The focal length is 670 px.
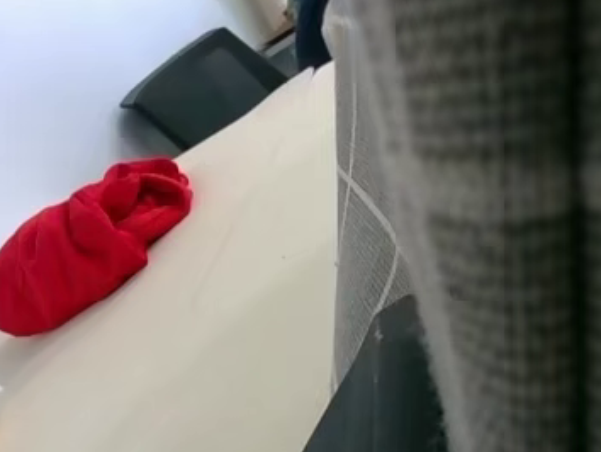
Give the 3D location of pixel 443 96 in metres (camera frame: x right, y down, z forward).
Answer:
(0.011, -0.010, 0.049)

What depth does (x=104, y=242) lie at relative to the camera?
1.688ft

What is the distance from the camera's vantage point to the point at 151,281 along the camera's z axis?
487 millimetres

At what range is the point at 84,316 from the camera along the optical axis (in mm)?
524

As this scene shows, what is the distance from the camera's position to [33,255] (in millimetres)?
526

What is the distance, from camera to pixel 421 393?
6.3 cm

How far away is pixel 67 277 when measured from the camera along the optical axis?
1.692 feet

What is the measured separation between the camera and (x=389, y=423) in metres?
0.062

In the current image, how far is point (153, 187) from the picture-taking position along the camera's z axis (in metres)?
0.570

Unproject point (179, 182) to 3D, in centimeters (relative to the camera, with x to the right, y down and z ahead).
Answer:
(-10.0, -3.6, 58.8)

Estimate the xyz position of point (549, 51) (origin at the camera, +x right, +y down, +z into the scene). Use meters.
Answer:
(0.017, -0.012, 0.045)

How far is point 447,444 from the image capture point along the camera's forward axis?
0.058 meters
